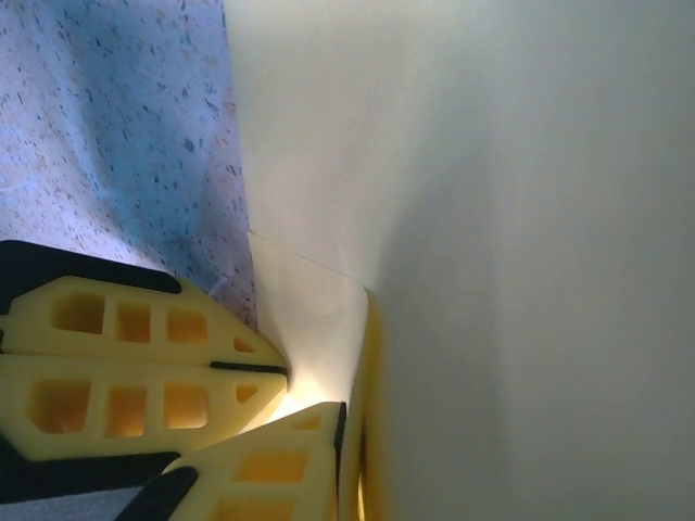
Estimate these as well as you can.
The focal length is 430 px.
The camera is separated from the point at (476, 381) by 6.9 cm.
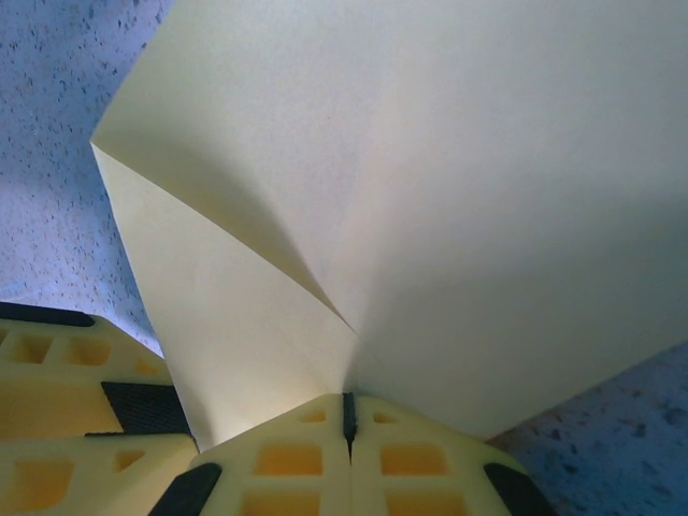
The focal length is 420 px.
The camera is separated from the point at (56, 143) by 17.3 cm.
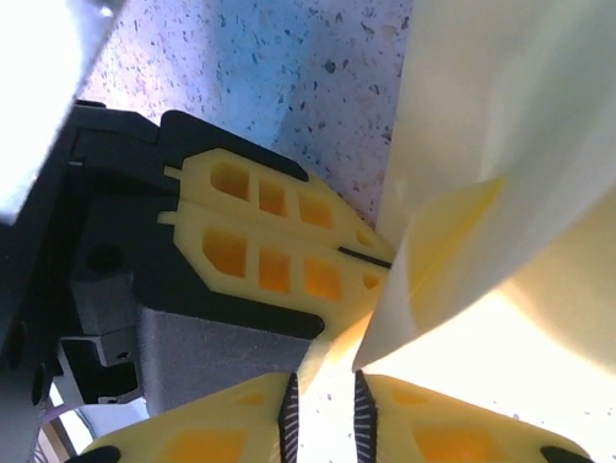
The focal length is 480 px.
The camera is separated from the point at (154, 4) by 17.2 cm.
